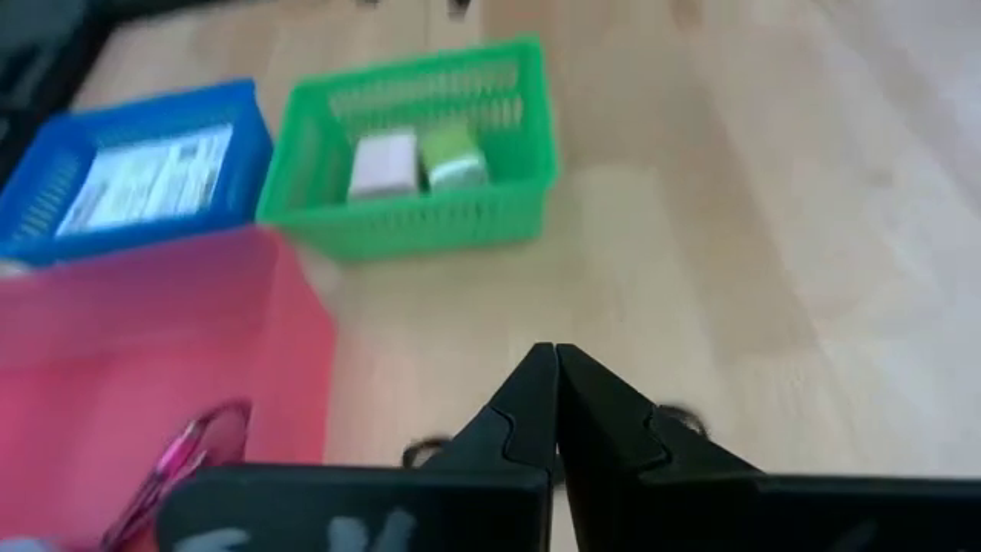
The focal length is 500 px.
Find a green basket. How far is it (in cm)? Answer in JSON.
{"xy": [482, 85], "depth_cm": 30.4}
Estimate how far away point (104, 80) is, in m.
0.46
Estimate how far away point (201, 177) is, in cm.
31.5
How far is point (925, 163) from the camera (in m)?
0.26
